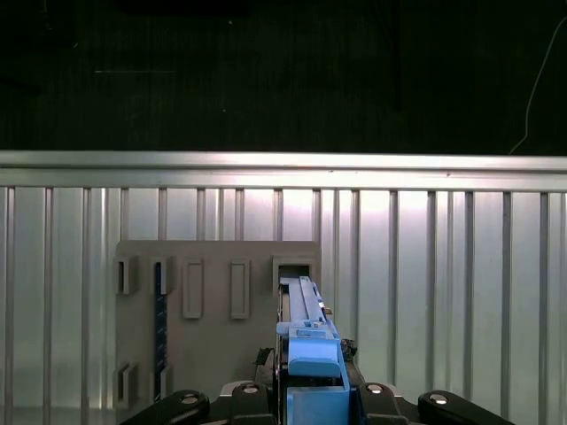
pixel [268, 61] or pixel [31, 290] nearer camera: Pixel [31, 290].
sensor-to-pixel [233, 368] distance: 353 mm.
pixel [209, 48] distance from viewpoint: 1114 mm.
